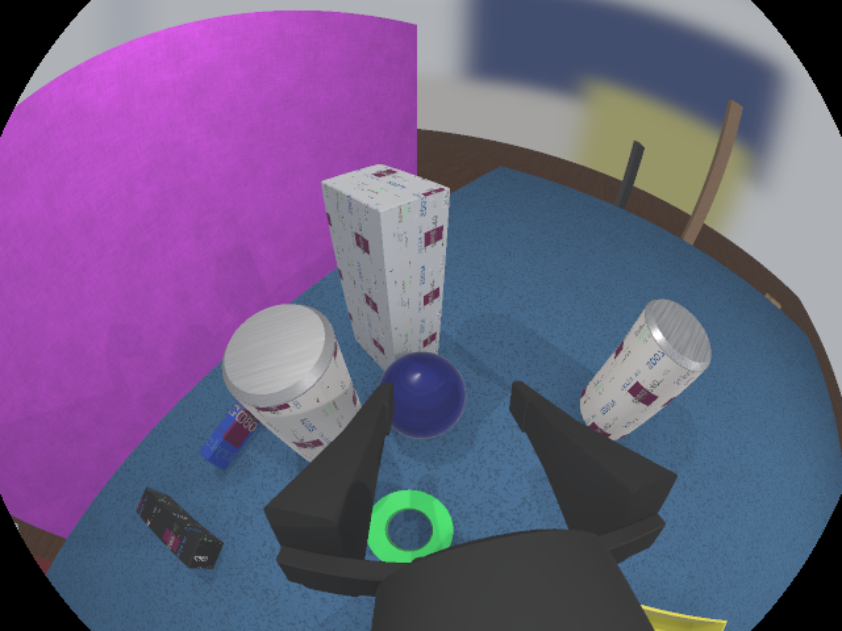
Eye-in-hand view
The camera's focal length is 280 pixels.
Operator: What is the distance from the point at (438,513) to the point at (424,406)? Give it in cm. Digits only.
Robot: 8
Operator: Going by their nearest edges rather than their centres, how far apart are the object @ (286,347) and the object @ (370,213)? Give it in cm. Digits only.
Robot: 4
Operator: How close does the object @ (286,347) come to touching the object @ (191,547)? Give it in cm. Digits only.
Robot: 11
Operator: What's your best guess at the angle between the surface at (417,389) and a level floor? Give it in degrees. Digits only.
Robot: 21
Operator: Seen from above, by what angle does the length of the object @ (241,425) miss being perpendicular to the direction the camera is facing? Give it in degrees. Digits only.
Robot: 63
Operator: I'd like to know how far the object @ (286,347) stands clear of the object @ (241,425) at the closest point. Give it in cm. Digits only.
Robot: 3
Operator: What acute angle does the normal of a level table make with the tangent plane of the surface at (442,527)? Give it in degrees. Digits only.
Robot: 90
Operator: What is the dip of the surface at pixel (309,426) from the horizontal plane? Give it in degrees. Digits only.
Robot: 90
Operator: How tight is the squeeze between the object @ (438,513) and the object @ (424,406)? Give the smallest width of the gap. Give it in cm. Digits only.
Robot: 4
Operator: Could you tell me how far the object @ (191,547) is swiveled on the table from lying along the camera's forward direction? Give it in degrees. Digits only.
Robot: 74
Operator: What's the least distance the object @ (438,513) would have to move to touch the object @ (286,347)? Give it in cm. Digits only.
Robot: 4
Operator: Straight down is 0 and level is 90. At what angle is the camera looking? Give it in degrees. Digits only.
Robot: 43
